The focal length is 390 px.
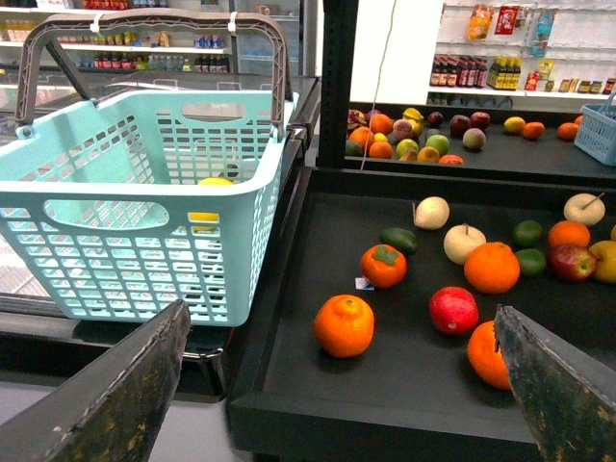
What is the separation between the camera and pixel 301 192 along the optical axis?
79.4cm

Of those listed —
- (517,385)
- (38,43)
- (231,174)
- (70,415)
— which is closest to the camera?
(70,415)

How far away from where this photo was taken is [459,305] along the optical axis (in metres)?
0.595

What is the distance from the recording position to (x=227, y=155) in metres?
0.629

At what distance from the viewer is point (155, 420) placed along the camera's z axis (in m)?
0.084

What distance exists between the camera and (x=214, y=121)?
602 millimetres

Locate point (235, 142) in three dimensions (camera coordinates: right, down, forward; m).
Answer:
(-0.116, -0.148, 0.617)

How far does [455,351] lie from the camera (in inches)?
22.79

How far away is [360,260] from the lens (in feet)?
2.543

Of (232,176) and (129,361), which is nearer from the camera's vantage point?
(129,361)

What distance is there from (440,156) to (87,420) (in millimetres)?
1142

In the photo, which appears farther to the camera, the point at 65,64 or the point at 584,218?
the point at 584,218

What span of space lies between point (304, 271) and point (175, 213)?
43.2 centimetres

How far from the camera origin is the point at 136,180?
591 mm

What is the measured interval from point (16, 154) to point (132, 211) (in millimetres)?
143

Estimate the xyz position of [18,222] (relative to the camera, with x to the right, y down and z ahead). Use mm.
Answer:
(-240, -10, 316)

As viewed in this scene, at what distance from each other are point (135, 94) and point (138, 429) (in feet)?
1.964

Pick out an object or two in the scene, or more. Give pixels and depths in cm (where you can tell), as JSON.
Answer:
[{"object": "tray", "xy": [385, 404]}, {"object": "orange", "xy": [344, 326], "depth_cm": 53.3}, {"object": "light blue basket", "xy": [144, 201]}]
